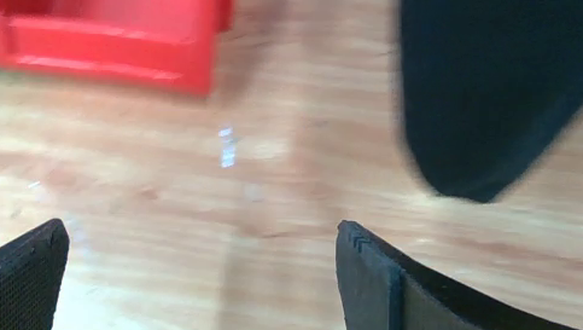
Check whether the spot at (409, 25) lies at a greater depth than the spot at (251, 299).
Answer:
no
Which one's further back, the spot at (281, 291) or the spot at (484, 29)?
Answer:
the spot at (281, 291)
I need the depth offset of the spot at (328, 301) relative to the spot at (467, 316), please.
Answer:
16.6 centimeters
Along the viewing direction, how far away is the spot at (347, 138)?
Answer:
27.8 centimeters
